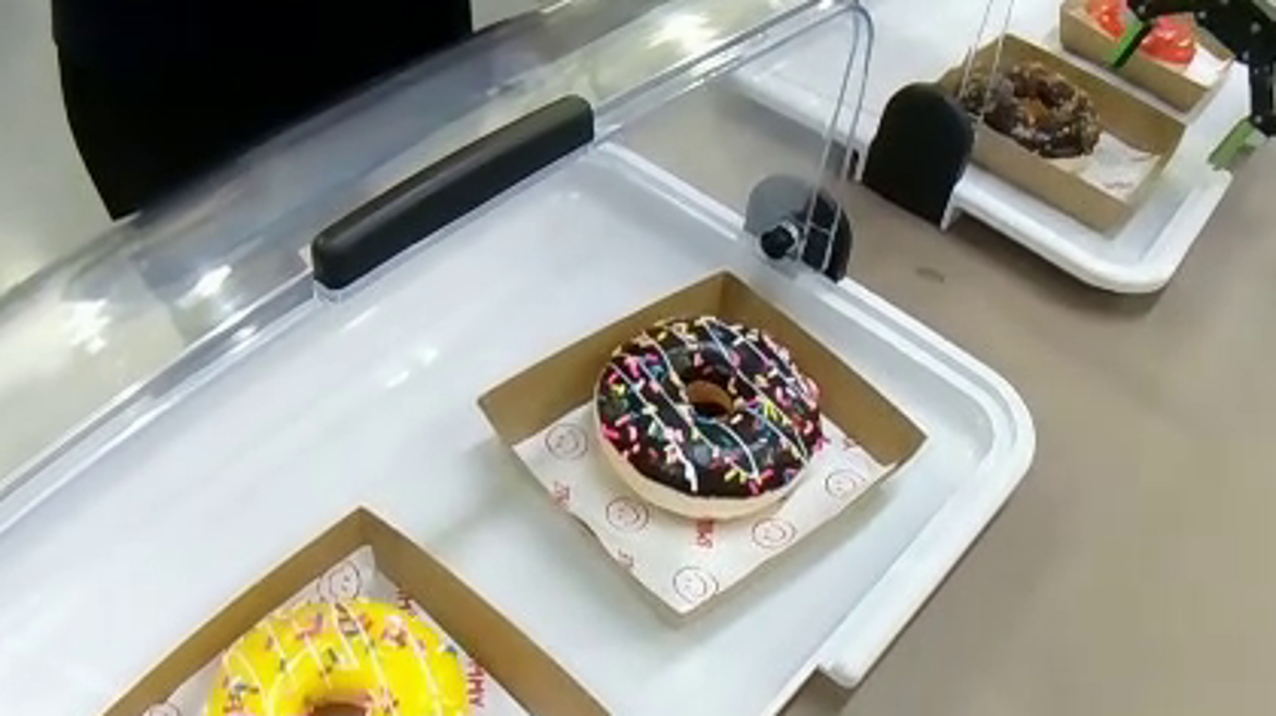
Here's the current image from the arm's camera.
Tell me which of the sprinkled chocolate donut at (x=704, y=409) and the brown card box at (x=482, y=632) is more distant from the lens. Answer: Measured from the camera, the farther of the sprinkled chocolate donut at (x=704, y=409) and the brown card box at (x=482, y=632) is the sprinkled chocolate donut.
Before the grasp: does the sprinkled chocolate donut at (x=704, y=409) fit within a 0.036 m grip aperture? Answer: No.
